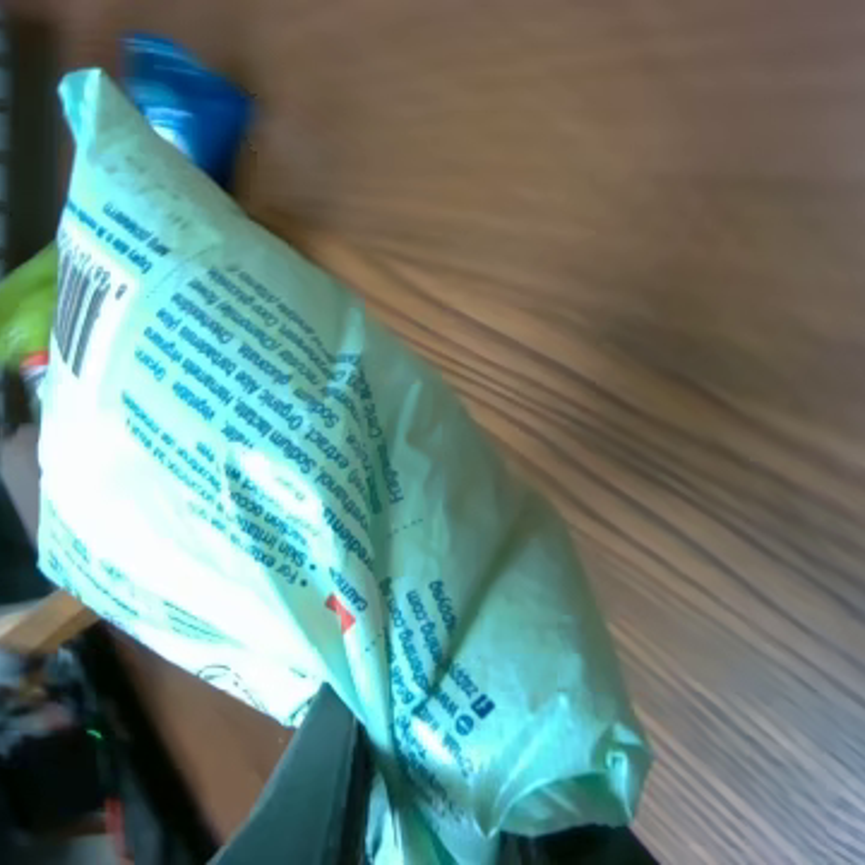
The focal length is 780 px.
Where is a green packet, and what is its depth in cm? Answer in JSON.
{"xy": [294, 525], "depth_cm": 8.2}
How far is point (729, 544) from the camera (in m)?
0.186
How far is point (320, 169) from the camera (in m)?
0.315
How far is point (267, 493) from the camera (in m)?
0.084
